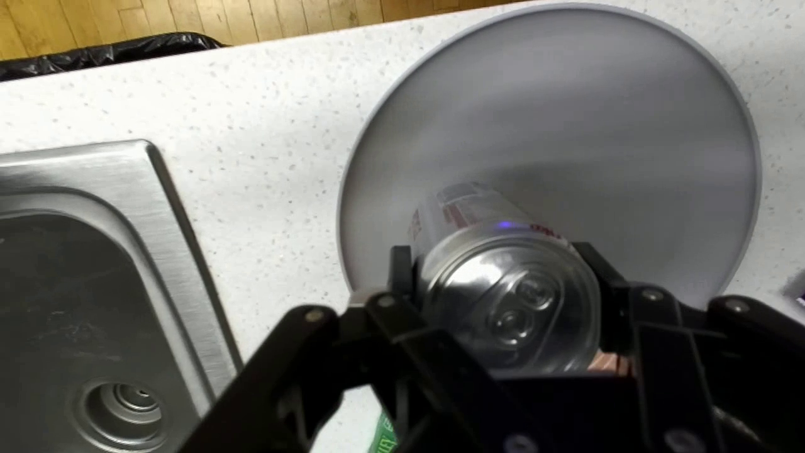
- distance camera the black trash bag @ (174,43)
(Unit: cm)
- 58.6 centimetres.
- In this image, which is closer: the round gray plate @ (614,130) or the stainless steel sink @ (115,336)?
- The round gray plate.
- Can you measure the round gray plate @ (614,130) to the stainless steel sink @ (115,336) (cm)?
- 51.1 centimetres.
